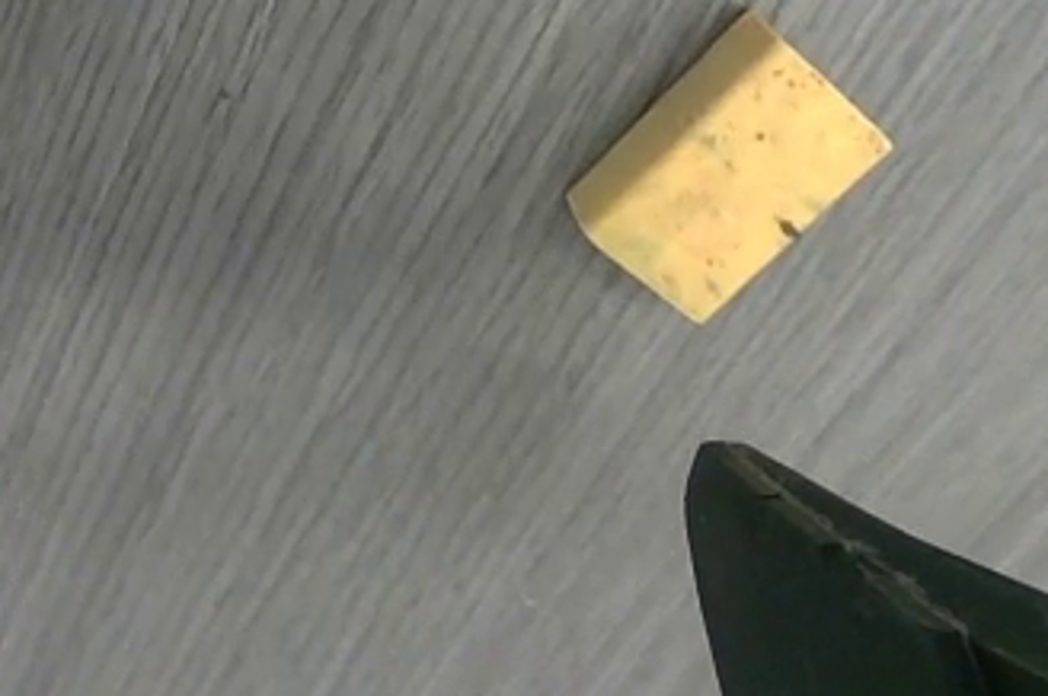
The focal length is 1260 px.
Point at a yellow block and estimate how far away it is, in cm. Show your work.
Pixel: (752, 142)
Opposite edges: (629, 269), (822, 77)
Size in pixels = sqrt((822 - 629)^2 + (269 - 77)^2) = 272 px
Actual size ≈ 3.1 cm
Distance from the camera = focal length * actual size / size in pixels = 1260 * 3.1 / 272 = 14.4 cm
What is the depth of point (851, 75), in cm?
15.7
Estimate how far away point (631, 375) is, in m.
0.18
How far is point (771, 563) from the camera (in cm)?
12.1
